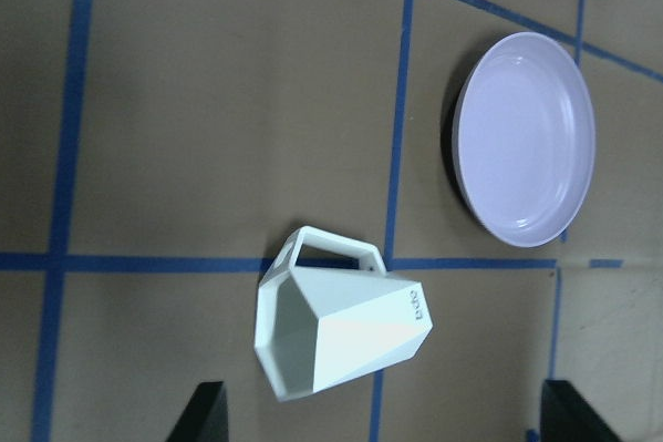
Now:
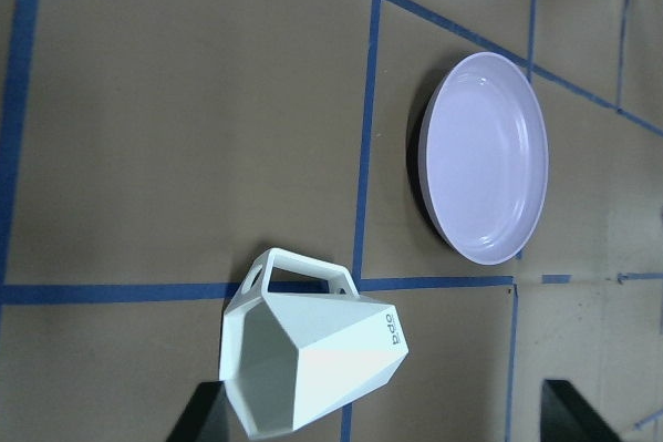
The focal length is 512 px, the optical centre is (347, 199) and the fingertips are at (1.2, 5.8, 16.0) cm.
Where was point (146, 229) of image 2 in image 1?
[189, 209]
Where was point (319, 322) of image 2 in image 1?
[341, 295]
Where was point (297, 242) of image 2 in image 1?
[329, 221]
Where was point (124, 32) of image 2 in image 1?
[167, 31]
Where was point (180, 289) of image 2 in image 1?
[220, 263]
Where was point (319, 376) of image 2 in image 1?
[336, 342]
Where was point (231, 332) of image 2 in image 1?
[266, 303]
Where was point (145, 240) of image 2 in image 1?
[188, 219]
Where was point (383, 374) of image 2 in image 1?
[407, 348]
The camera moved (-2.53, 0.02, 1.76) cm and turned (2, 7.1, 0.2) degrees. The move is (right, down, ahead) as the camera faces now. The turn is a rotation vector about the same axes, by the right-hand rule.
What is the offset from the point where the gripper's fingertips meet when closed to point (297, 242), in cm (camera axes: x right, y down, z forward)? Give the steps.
Same point in image 1: (329, 221)
Lens distortion: small
Corrected for the turn = (329, 221) rotated by (-2, -7.1, -0.2) degrees = (265, 240)
Disparity in x = 265 - 297 = -32 px
Pixels from centre = 265 - 347 = -82 px
Depth = (focal length * move right - pixels from centre * move ahead) / disparity = (512 * (-2.53) - (-82) * 1.76) / (-32) = (-1295.36 - (-144.32)) / (-32) = -1151.04 / (-32) = 36.0 cm
Right of the camera = (x - centre x) * depth / focal length = (297 - 347) * 36.0 / 512 = -3.5 cm
Down from the camera = (y - centre y) * depth / focal length = (242 - 199) * 36.0 / 512 = 3.0 cm
From the fingertips = (right, down, depth) - fingertips = (-3.5, 3.0, 36.0) - (1.2, 5.8, 16.0) = (-4.7, -2.8, 20.0) cm
Would the fingertips close on that exact spot? no
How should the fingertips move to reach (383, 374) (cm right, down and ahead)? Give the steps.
Same point in image 1: (407, 348)
Lens distortion: small
Corrected for the turn = (407, 348) rotated by (-2, -7.1, -0.2) degrees = (344, 366)
Disparity in x = 344 - 383 = -39 px
Pixels from centre = 344 - 347 = -3 px
Depth = (focal length * move right - pixels from centre * move ahead) / disparity = (512 * (-2.53) - (-3) * 1.76) / (-39) = (-1295.36 - (-5.28)) / (-39) = -1290.08 / (-39) = 33.1 cm
Right of the camera = (x - centre x) * depth / focal length = (383 - 347) * 33.1 / 512 = 2.3 cm
Down from the camera = (y - centre y) * depth / focal length = (374 - 199) * 33.1 / 512 = 11.3 cm
From the fingertips = (right, down, depth) - fingertips = (2.3, 11.3, 33.1) - (1.2, 5.8, 16.0) = (1.1, 5.5, 17.1) cm
Would the fingertips close on that exact spot? no
